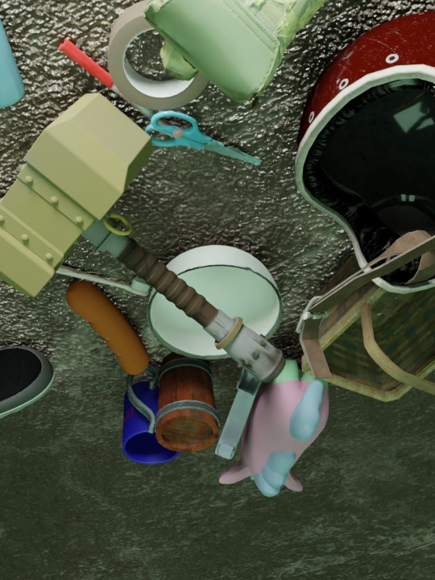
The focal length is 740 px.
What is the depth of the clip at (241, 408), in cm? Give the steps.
Edge pixels: (253, 374), (221, 457)
True size ≈ 10.9 cm
Size in pixels = √((253 − 221)² + (457 − 374)²) = 89 px
Distance = focal length × true size / size in pixels = 740 × 10.9 / 89 = 90.6 cm
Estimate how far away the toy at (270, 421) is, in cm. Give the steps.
Edge pixels: (313, 377), (261, 493)
True size ≈ 16.6 cm
Size in pixels = √((313 − 261)² + (493 − 377)²) = 127 px
Distance = focal length × true size / size in pixels = 740 × 16.6 / 127 = 96.7 cm
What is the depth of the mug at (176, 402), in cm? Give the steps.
Edge pixels: (171, 354), (171, 459)
True size ≈ 13.6 cm
Size in pixels = 459 − 354 = 105 px
Distance = focal length × true size / size in pixels = 740 × 13.6 / 105 = 95.8 cm
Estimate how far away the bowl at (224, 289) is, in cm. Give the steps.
Edge pixels: (147, 307), (281, 307)
True size ≈ 15.5 cm
Size in pixels = 281 − 147 = 134 px
Distance = focal length × true size / size in pixels = 740 × 15.5 / 134 = 85.6 cm
